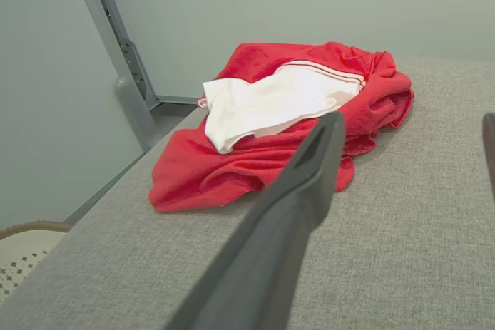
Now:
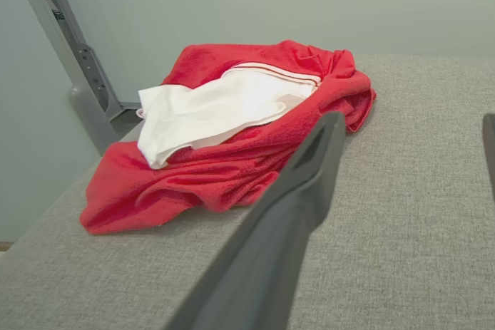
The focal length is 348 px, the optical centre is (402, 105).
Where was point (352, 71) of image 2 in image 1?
[393, 72]
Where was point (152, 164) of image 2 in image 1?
[220, 149]
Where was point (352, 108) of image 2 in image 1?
[395, 106]
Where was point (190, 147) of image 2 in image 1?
[252, 135]
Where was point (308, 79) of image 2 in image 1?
[353, 78]
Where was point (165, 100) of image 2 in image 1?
[228, 91]
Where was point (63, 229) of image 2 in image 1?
[130, 206]
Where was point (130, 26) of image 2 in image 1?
[170, 23]
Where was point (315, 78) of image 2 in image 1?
[359, 77]
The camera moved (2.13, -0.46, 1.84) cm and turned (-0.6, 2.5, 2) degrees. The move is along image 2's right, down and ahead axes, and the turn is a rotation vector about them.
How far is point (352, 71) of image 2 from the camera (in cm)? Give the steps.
In image 1: (393, 72)
Lens distortion: small
Corrected for the turn = (393, 72) rotated by (0.6, -2.5, -2) degrees = (377, 69)
Parallax in x = 377 − 352 = 25 px
Pixels from centre = 377 − 402 = -25 px
Depth = (focal length × move right − pixels from centre × move ahead) / parallax = (348 × 2.13 − (-25) × 1.84) / 25 = (741.24 − (-46)) / 25 = 787.24 / 25 = 31.5 cm
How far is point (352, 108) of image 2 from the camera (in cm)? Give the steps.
In image 1: (395, 106)
Lens distortion: small
Corrected for the turn = (395, 106) rotated by (0.6, -2.5, -2) degrees = (380, 103)
Parallax in x = 380 − 352 = 28 px
Pixels from centre = 380 − 402 = -22 px
Depth = (focal length × move right − pixels from centre × move ahead) / parallax = (348 × 2.13 − (-22) × 1.84) / 28 = (741.24 − (-40.48)) / 28 = 781.72 / 28 = 27.9 cm
